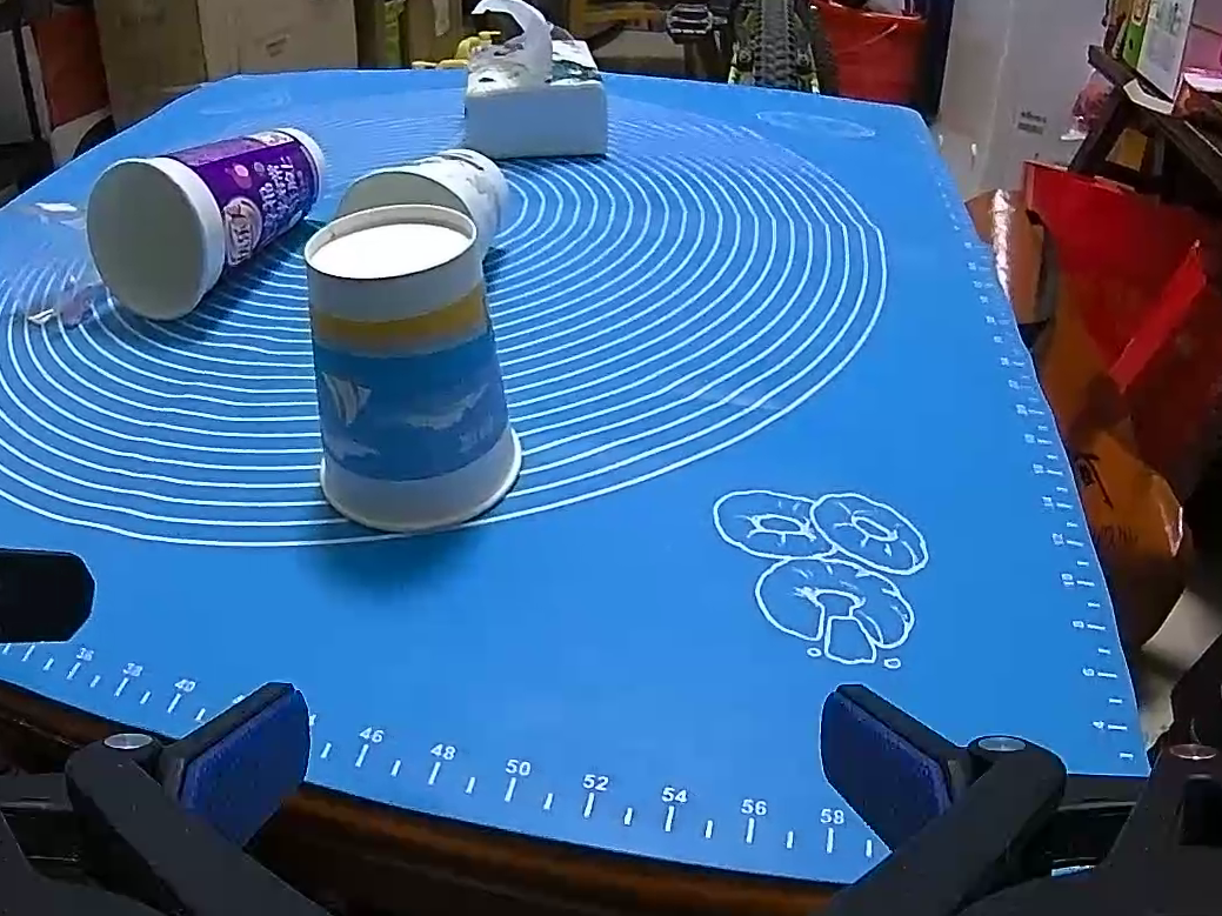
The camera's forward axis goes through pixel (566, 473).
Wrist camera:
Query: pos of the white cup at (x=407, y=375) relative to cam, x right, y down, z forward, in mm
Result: -46, -33, 238
